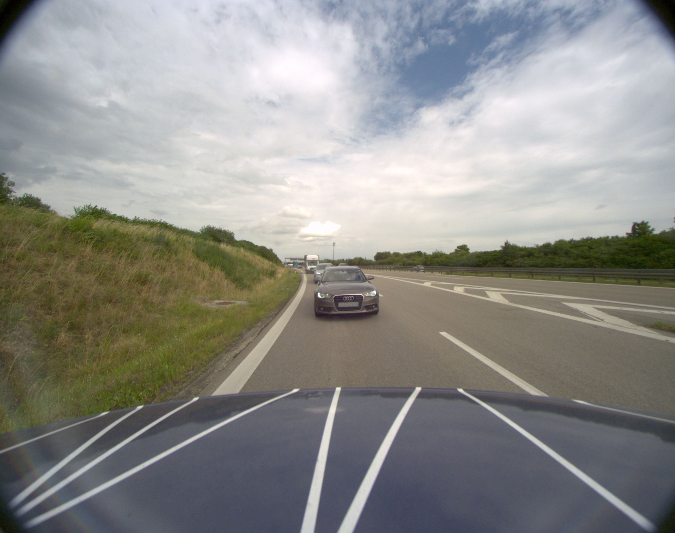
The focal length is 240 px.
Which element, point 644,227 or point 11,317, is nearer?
point 11,317

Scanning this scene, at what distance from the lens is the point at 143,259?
36.5ft

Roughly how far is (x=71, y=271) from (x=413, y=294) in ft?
42.4

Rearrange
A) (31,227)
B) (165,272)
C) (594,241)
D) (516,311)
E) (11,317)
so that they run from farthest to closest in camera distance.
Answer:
1. (594,241)
2. (165,272)
3. (31,227)
4. (516,311)
5. (11,317)

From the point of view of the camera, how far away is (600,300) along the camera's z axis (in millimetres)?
9022

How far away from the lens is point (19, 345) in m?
4.63

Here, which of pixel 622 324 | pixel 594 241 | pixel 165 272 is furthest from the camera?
pixel 594 241

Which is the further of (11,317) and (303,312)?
(303,312)

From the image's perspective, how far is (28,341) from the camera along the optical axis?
4764 millimetres

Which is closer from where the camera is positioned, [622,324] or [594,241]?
[622,324]

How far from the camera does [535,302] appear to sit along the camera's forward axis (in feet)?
29.3

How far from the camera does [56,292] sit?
6.25 m

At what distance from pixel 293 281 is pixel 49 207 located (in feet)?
180

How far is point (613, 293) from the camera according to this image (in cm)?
1079

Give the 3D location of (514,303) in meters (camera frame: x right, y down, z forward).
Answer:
(6.55, 1.27, 8.82)

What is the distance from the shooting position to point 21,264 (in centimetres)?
642

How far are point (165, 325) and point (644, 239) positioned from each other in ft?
156

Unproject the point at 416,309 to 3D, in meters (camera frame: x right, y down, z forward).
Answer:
(2.74, 1.41, 8.36)

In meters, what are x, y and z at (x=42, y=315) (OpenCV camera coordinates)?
(-6.79, 1.06, 5.44)

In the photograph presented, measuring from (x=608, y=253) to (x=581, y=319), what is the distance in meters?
36.9

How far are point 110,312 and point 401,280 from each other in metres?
18.2

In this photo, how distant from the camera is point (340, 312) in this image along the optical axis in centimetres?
628

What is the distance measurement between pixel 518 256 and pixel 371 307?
47.1m
